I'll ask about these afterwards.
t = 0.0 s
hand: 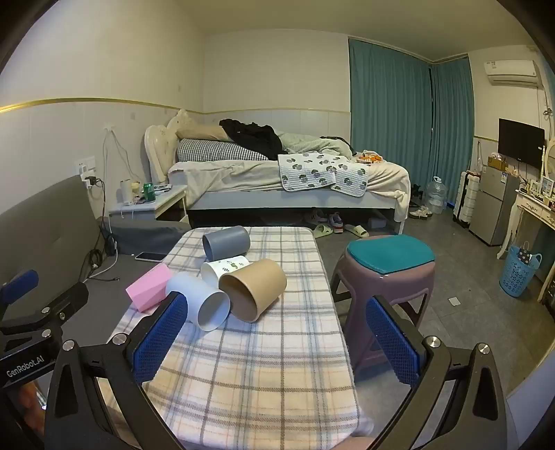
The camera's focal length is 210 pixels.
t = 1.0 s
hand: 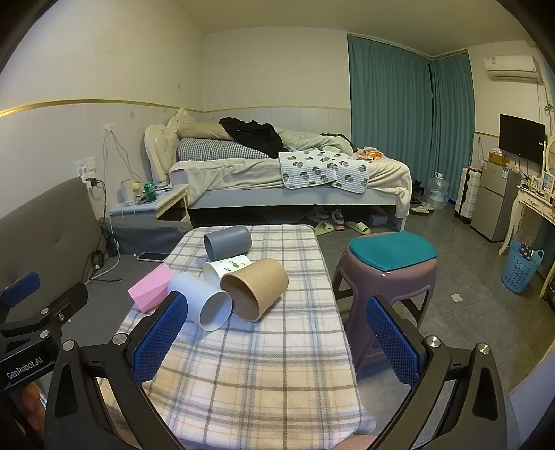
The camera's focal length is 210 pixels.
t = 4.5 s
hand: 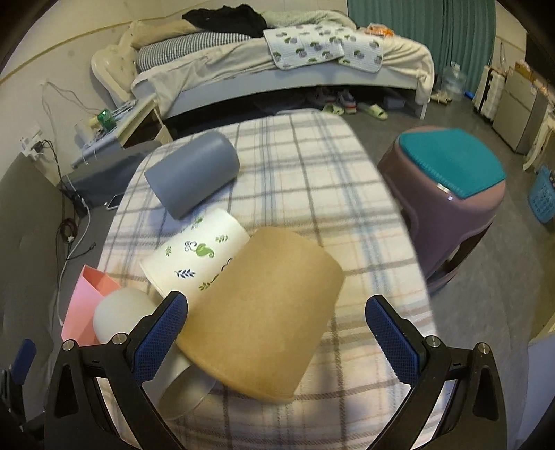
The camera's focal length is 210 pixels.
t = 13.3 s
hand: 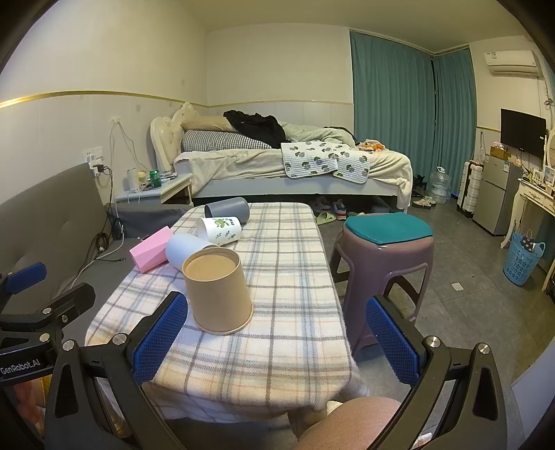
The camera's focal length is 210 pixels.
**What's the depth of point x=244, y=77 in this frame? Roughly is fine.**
241 cm

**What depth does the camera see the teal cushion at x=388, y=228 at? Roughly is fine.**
60 cm

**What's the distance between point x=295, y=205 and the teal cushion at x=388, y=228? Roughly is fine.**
31 cm

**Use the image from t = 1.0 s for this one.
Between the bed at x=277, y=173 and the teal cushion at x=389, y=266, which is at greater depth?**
The bed

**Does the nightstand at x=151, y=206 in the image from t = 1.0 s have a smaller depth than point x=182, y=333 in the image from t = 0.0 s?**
No

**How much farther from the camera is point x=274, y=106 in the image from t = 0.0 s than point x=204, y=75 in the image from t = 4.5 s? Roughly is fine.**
165 cm

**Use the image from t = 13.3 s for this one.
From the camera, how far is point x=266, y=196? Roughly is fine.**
177 cm

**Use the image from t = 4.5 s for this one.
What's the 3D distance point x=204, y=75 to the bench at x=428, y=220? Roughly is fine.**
127 cm

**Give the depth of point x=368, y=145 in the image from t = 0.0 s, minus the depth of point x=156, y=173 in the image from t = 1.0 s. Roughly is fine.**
134 cm

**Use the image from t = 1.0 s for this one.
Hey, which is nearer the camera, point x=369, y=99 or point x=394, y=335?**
Point x=394, y=335

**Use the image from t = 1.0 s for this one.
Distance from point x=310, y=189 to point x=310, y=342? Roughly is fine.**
135 cm

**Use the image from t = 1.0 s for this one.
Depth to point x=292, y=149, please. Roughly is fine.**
182 cm

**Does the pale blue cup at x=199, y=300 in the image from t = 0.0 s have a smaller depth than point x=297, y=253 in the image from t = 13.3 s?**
Yes

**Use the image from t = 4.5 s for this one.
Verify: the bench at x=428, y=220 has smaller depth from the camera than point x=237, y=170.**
No

